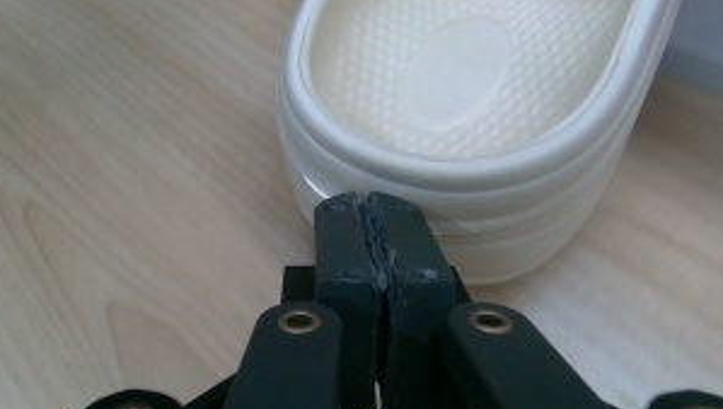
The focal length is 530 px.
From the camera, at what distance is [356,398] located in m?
0.080

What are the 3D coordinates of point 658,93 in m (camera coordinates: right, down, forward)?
(0.098, -0.037, 0.181)

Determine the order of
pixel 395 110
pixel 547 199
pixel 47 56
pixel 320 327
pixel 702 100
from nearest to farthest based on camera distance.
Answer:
pixel 320 327 → pixel 547 199 → pixel 395 110 → pixel 702 100 → pixel 47 56

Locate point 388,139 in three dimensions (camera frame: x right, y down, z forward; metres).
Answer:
(0.007, -0.017, 0.137)

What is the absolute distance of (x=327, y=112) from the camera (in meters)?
0.113

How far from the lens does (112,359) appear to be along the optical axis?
15.6 centimetres

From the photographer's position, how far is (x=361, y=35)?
0.159 m

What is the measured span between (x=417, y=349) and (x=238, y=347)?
0.090 m

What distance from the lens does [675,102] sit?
0.178m

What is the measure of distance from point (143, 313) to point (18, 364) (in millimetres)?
43

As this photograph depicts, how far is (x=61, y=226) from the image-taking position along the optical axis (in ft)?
0.594

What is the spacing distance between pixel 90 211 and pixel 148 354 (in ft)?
0.198

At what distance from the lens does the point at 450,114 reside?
0.142m

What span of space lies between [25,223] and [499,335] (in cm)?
18.1

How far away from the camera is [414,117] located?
0.468ft

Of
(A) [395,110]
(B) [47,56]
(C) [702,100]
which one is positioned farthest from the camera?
(B) [47,56]

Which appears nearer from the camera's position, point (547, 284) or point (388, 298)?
point (388, 298)

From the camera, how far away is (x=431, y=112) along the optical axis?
143 mm

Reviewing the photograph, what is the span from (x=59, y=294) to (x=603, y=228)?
0.174m

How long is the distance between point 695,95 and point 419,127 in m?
0.102

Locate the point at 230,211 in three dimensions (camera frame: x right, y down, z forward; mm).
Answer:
(-45, 2, 176)

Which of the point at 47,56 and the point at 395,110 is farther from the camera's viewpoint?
the point at 47,56

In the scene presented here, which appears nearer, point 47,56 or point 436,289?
point 436,289
